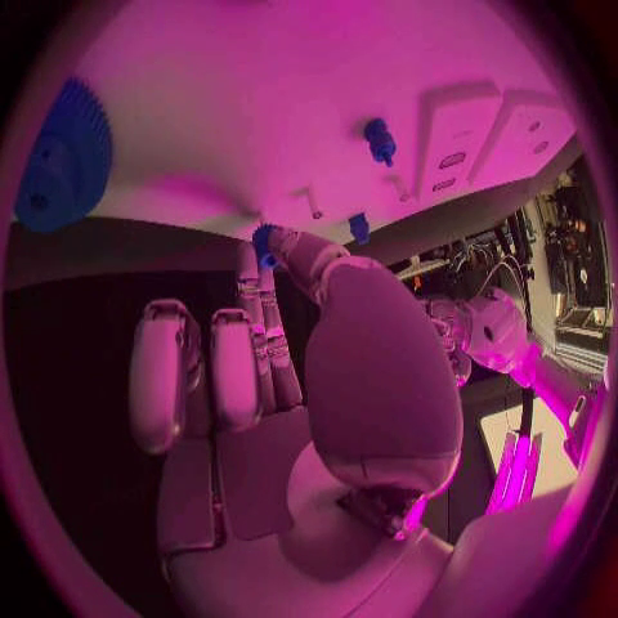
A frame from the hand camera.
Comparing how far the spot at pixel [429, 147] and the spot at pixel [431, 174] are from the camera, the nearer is the spot at pixel [429, 147].
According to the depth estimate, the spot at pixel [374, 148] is 72 millimetres from the camera.
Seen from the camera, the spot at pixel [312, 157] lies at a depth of 87 millimetres.
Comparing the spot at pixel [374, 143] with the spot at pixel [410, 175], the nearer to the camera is the spot at pixel [374, 143].
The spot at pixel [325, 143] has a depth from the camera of 78 millimetres.
